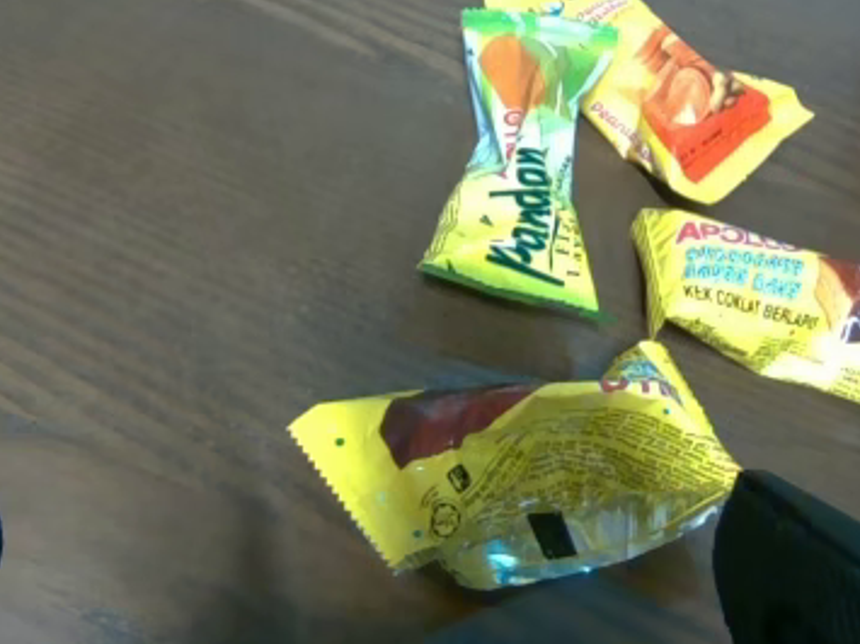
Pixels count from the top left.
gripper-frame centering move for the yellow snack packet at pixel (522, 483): 4.0 centimeters right and 6.0 centimeters down
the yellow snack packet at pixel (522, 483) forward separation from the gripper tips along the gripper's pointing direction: 6.7 centimeters
